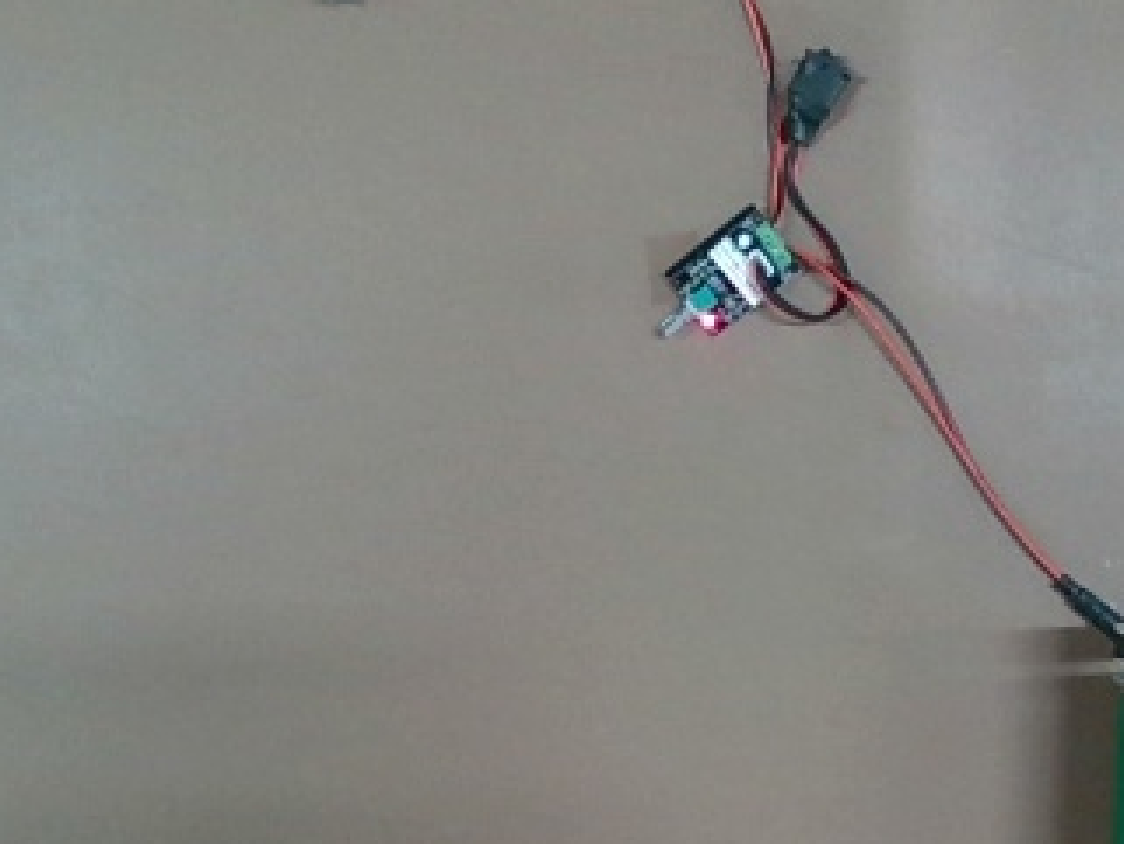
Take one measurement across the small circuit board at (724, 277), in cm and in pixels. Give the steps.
Actual size ≈ 6.5 cm
Edges: (660, 329), (778, 235)
Size in pixels = √((778 - 660)² + (329 - 235)²) = 151 px
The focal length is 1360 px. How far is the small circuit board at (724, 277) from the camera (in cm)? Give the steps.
Distance from the camera = focal length × actual size / size in pixels = 1360 × 6.5 / 151 = 58.5 cm
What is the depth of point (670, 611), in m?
0.617
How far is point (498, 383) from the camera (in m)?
0.603
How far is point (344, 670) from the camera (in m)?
0.619
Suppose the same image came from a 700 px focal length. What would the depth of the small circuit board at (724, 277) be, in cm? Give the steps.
Distance from the camera = focal length × actual size / size in pixels = 700 × 6.5 / 151 = 30.1 cm
